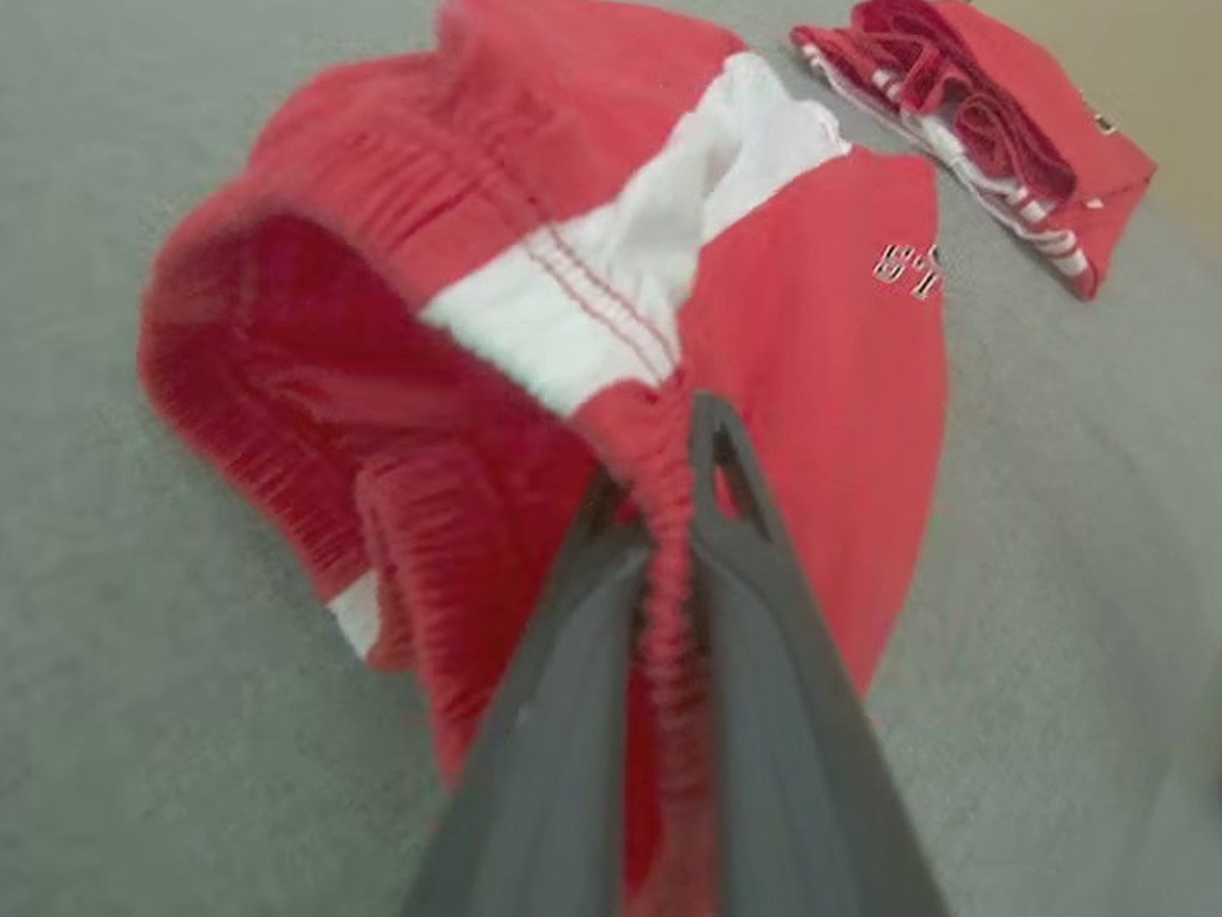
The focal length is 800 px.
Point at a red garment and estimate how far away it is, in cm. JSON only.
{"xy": [928, 61], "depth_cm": 35.5}
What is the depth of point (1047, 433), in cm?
28.8
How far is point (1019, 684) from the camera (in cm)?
21.7
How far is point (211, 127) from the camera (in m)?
0.221
